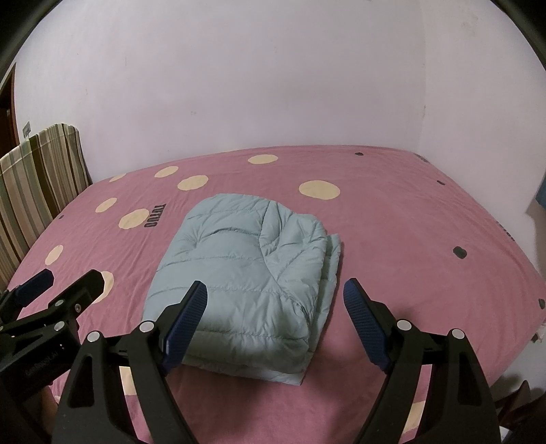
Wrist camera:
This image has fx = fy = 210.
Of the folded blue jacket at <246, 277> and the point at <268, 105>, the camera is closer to the folded blue jacket at <246, 277>.
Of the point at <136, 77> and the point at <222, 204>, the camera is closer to the point at <222, 204>.
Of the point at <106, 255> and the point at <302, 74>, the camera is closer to the point at <106, 255>.
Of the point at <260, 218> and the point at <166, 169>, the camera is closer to the point at <260, 218>.
